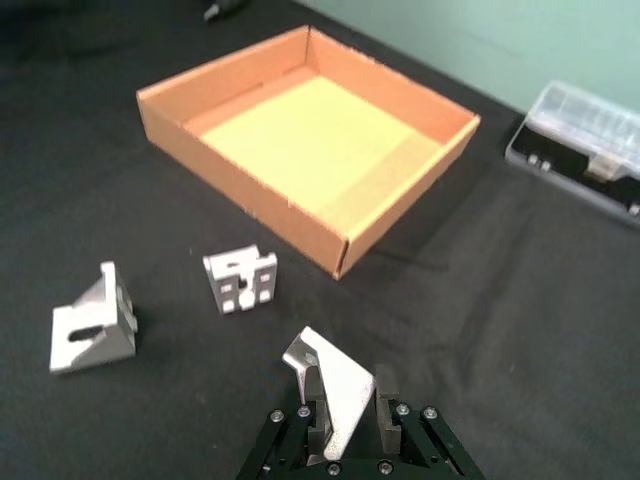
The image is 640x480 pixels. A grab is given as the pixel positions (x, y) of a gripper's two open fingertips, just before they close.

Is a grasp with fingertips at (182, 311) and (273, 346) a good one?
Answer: No

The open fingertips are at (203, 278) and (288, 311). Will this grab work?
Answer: Yes

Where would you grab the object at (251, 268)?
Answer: [[199, 301], [288, 291]]

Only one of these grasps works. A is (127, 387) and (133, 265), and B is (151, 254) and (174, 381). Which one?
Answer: A

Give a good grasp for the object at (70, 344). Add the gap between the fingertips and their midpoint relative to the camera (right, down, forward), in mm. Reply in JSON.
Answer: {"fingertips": [[105, 262], [116, 398]], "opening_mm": 82, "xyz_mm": [-112, 44, 209]}

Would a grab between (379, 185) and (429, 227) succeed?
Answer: Yes

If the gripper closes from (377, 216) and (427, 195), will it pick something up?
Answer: No

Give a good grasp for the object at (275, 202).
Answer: [[387, 177], [446, 209]]

